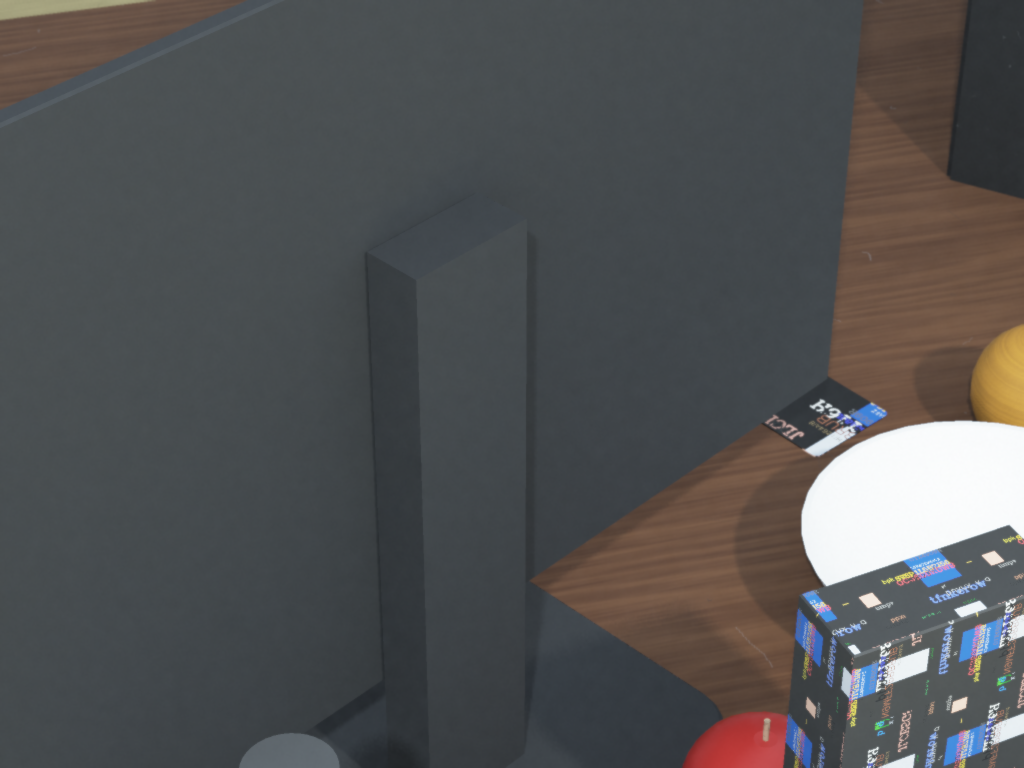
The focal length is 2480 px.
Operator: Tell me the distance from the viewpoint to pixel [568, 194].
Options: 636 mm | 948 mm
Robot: 948 mm
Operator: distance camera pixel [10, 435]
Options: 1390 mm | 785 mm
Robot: 785 mm
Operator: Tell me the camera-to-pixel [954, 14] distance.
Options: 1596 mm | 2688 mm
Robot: 1596 mm
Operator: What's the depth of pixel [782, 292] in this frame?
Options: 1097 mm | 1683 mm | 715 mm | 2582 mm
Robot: 1097 mm
